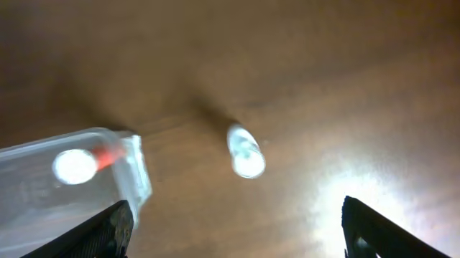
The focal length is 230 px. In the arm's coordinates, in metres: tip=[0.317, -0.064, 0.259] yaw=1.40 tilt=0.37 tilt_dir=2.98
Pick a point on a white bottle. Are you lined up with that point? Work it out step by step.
White bottle: pixel (245, 152)
Going straight down, the gripper lands at: (228, 150)
Offset right in the image ≈ 0.017 m
Offset up in the image ≈ 0.004 m
Image right, in the arm's axes = (cos(yaw), sin(yaw)) = (cos(1.40), sin(1.40)) = (0.170, 0.985)
Image up, in the arm's axes = (-sin(yaw), cos(yaw)) = (-0.985, 0.170)
Move = offset right × image right + offset up × image up = 0.017 × (0.170, 0.985) + 0.004 × (-0.985, 0.170) = (-0.001, 0.017) m
New position = tip + move = (0.317, -0.064) + (-0.001, 0.017) = (0.316, -0.047) m
Distance to move = √((-0.001)² + 0.017²) = 0.017 m
Lined up (within 0.02 m)? 0.017 < 0.02, so yes
